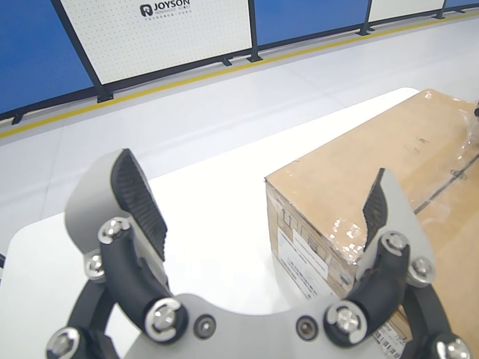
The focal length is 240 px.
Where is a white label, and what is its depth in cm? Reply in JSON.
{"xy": [301, 245], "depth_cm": 24.4}
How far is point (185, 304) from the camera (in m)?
0.06
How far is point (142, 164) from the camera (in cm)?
147.2
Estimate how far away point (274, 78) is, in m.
2.19
